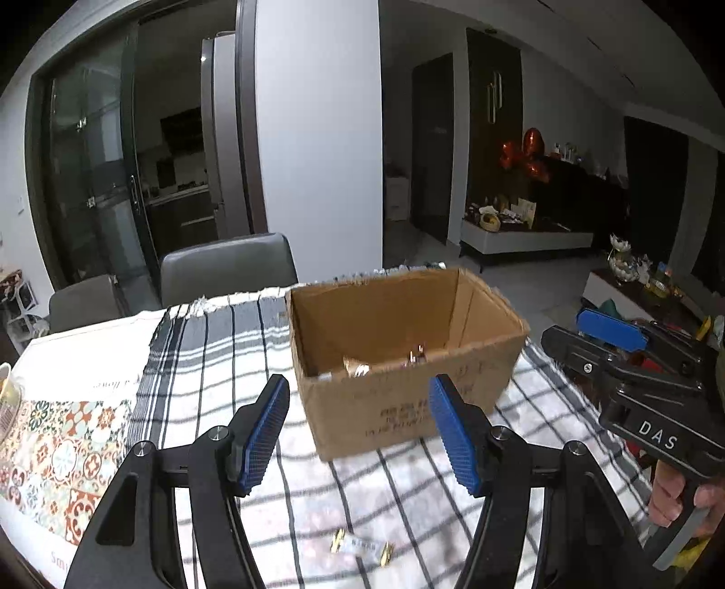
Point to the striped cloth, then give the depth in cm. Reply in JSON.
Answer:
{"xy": [217, 358], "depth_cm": 43.6}

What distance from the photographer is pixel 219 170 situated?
48.53 inches

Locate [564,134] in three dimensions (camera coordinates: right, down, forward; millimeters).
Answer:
(2309, -1952, 2014)

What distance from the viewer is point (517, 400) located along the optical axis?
34.3cm

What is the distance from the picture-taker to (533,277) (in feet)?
7.279

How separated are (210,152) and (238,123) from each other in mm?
300

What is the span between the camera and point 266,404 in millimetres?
94

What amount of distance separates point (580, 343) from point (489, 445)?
0.092 metres

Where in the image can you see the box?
(407, 363)

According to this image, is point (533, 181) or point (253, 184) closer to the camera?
point (253, 184)

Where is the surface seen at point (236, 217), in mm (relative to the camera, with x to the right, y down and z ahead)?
(-658, -486, 1342)

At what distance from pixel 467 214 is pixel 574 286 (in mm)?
1277

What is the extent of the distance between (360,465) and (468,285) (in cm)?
26.2

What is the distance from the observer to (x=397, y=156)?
3170 millimetres

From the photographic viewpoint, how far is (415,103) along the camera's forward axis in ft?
8.594

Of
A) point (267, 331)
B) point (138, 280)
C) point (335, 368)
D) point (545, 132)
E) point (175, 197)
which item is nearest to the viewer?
point (335, 368)

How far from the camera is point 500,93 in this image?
5.514ft

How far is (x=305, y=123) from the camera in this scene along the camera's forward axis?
105.4 cm

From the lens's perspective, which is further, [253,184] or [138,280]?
[138,280]
